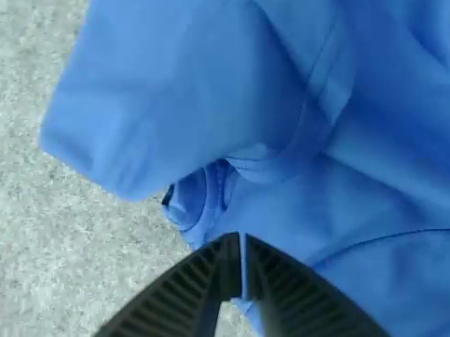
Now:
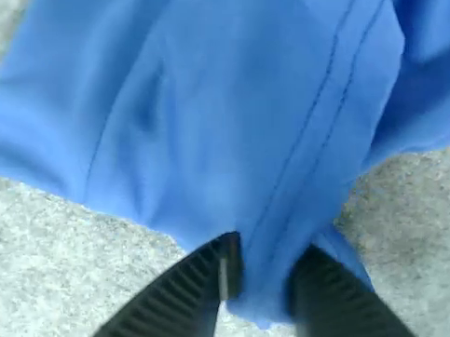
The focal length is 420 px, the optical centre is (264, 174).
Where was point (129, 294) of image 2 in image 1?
[137, 247]
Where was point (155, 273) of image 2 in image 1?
[163, 229]
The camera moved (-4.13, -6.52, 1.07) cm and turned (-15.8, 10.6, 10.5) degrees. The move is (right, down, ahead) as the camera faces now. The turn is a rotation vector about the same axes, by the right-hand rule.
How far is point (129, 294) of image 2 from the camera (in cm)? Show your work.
Same point in image 1: (137, 247)
Lens distortion: small
With the camera's turn undone = (137, 247) rotated by (15.8, -10.6, -10.5) degrees = (55, 162)
Shift in y = 162 − 294 = -132 px
Pixels from centre = 162 − 174 = -12 px
Depth = (focal length × move down − pixels from centre × move ahead) ÷ shift = (420 × (-6.52) − (-12) × 1.07) ÷ (-132) = (-2738.4 − (-12.84)) ÷ (-132) = -2725.56 ÷ (-132) = 20.6 cm
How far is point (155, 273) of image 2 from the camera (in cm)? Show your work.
Same point in image 1: (163, 229)
Lens distortion: small
With the camera's turn undone = (163, 229) rotated by (15.8, -10.6, -10.5) degrees = (78, 139)
Shift in y = 139 − 273 = -134 px
Pixels from centre = 139 − 174 = -35 px
Depth = (focal length × move down − pixels from centre × move ahead) ÷ shift = (420 × (-6.52) − (-35) × 1.07) ÷ (-134) = (-2738.4 − (-37.45)) ÷ (-134) = -2700.95 ÷ (-134) = 20.2 cm
